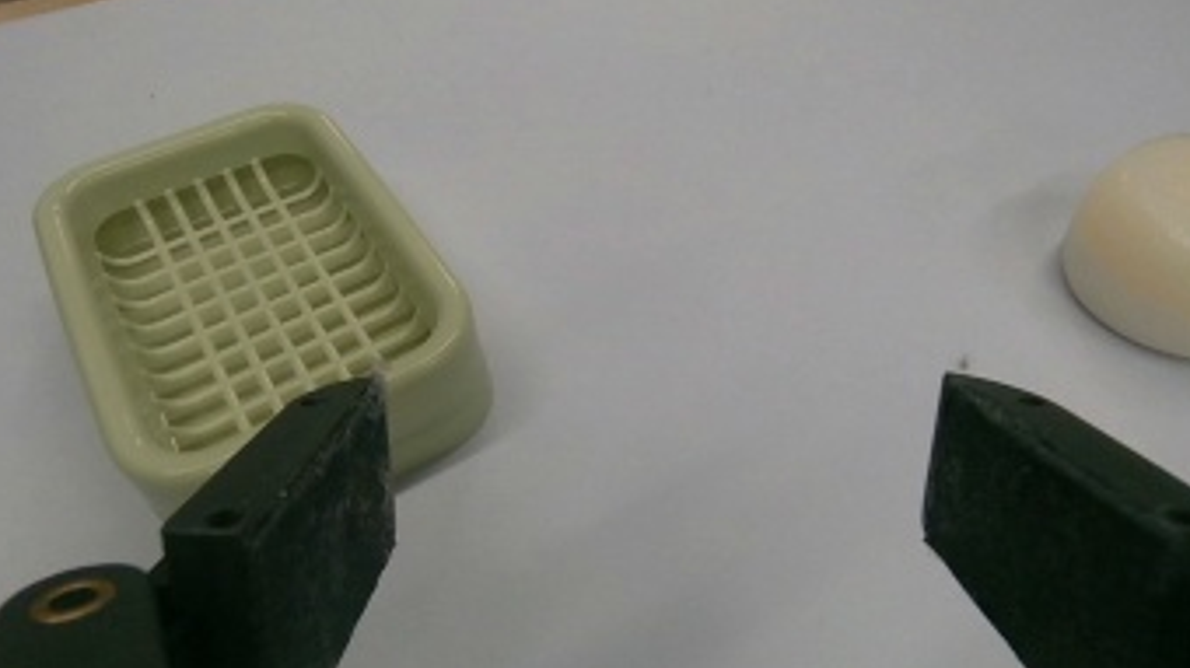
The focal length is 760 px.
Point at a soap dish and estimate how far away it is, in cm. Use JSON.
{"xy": [253, 285], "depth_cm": 20.6}
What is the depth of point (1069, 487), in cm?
7.4
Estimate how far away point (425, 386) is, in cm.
17.4
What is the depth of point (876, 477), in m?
0.189
